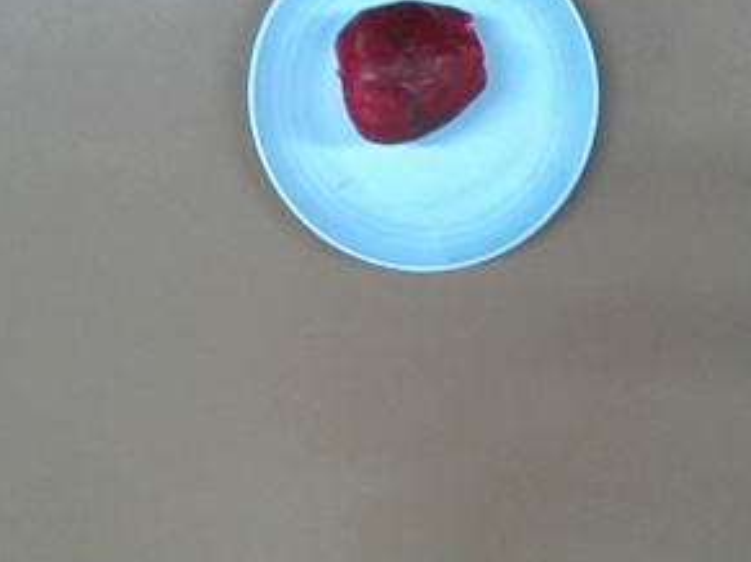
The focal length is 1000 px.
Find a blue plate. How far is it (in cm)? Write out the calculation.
Pixel: (447, 202)
Endpoints: (249, 94), (597, 94)
Span in pixels = 597 - 249 = 348 px
Real span ~ 20.0 cm
Depth = focal length * real span / span in pixels = 1000 * 20.0 / 348 = 57.5 cm
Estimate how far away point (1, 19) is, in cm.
58.6
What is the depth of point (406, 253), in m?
0.598
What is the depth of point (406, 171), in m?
0.598
